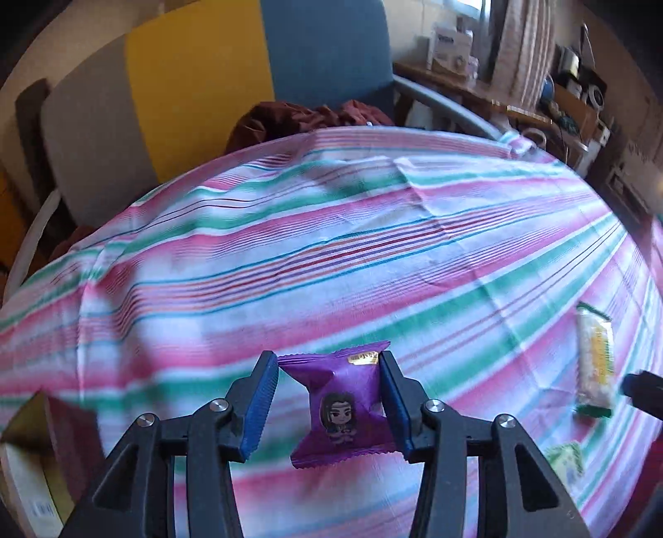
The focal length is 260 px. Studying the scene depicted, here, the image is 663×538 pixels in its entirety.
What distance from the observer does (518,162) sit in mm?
296

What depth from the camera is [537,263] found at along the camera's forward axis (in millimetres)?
186

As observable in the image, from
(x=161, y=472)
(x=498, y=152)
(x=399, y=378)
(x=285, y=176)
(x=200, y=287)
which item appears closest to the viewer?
(x=161, y=472)

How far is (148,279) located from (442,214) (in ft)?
0.83

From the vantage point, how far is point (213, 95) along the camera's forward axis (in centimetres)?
45.7

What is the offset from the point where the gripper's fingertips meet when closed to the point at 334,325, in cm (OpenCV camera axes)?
(0.6, -1.2, 2.7)

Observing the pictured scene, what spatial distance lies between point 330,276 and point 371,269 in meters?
0.03

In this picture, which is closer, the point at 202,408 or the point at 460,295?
the point at 202,408

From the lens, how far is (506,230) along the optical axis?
0.20 meters

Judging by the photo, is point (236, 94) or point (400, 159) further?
point (236, 94)

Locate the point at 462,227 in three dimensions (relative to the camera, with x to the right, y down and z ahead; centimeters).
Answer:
(12.4, -5.6, 20.4)

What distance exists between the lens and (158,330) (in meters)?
0.14

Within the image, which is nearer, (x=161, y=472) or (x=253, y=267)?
(x=161, y=472)

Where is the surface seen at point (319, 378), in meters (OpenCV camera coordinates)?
(-0.003, 0.037, 0.101)

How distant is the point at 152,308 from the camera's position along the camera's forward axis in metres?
0.14

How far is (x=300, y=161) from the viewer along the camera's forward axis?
24.3cm

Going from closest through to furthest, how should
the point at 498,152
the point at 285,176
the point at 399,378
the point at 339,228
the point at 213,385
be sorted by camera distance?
1. the point at 399,378
2. the point at 213,385
3. the point at 339,228
4. the point at 285,176
5. the point at 498,152

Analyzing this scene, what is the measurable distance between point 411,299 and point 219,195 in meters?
0.19

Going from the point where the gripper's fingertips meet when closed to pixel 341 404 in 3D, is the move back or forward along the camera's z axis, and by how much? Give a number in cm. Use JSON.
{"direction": "back", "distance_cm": 3.6}

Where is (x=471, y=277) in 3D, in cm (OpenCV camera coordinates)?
(11.4, -0.9, 17.7)

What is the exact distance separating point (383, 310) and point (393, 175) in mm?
143

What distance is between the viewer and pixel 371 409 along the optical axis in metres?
0.10

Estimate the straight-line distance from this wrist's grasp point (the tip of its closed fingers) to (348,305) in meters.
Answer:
0.04

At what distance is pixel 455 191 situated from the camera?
9.03 inches

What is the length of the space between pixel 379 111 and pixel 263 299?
1.936 feet

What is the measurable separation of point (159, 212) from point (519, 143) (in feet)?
2.17

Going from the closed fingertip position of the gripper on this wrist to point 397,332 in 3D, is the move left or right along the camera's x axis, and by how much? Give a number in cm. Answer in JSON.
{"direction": "right", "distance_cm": 4.5}
